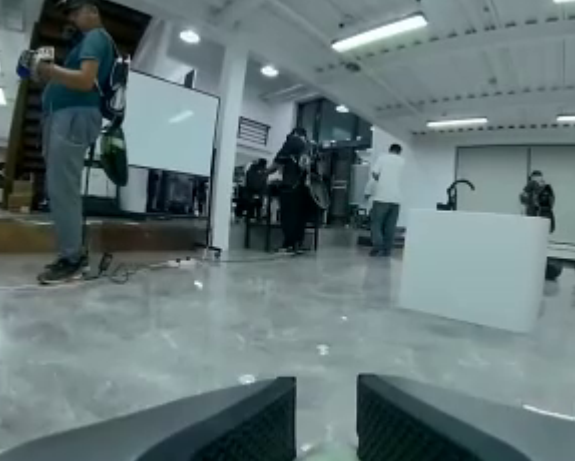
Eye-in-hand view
Estimate how far from the lens the spot at column 487, row 123 is. Answer in a sentence.
Seen from the camera, the spot at column 487, row 123 lies at a depth of 4.83 meters.
Which one is more distant from the lens: the spot at column 345, row 313 or the spot at column 175, row 395? Answer in a sentence.
In this photo, of the spot at column 345, row 313 and the spot at column 175, row 395, the more distant one is the spot at column 345, row 313.
distance from camera to the spot at column 385, row 29? Answer in a sentence.
The distance between the lens and the spot at column 385, row 29 is 2.66 meters.
Depth to the spot at column 487, row 207, please. Answer in a sentence.
The distance between the camera and the spot at column 487, row 207 comes out to 5.05 meters.
What's farther from the viewpoint: the spot at column 171, row 373 or the spot at column 165, row 187? Answer in a sentence.
Given the spot at column 171, row 373 and the spot at column 165, row 187, the farther one from the lens is the spot at column 165, row 187.
What's the straight distance from the spot at column 165, row 187 over to the spot at column 487, row 123? Answer in a sentence.
As the crow flies, the spot at column 165, row 187 to the spot at column 487, row 123 is 6.17 meters.
